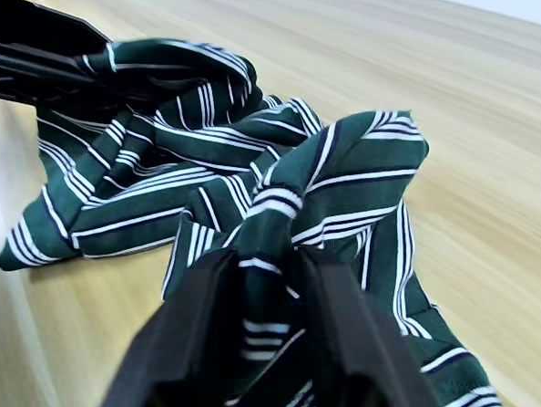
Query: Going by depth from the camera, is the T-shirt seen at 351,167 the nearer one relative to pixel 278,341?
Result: No.
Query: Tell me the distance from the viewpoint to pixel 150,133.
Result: 188 mm.
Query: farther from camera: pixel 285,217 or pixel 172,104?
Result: Pixel 172,104.
